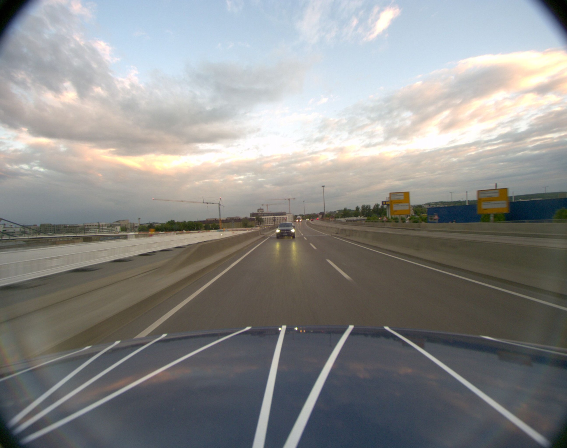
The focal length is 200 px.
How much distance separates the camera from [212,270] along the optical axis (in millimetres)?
6864

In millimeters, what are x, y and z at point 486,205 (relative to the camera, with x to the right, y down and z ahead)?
(29486, -3071, 29025)

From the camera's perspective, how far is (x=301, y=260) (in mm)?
8849

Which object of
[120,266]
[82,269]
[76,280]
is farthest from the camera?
[120,266]

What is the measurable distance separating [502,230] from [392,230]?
11520 mm

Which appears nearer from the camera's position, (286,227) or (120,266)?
(120,266)

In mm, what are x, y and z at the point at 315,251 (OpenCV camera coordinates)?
(1776, 1411, 11329)

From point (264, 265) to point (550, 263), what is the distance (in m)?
7.55

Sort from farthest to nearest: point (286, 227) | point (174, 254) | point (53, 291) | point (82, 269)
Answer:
point (286, 227), point (174, 254), point (82, 269), point (53, 291)

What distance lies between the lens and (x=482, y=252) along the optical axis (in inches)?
231

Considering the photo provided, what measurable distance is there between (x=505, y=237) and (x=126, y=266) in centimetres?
2248

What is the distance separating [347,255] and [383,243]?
3.60 m

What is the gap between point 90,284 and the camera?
6.28 metres

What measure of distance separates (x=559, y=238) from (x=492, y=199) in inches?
948

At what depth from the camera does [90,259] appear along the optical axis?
8292mm

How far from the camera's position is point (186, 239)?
17.7 metres

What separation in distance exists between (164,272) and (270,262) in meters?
4.02

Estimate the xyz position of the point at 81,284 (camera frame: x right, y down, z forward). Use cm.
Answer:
(-655, 186, 642)

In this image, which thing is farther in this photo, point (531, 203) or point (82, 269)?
point (531, 203)

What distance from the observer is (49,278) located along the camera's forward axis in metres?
6.59

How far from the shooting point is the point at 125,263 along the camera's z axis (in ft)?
32.1

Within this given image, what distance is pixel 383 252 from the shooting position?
402 inches
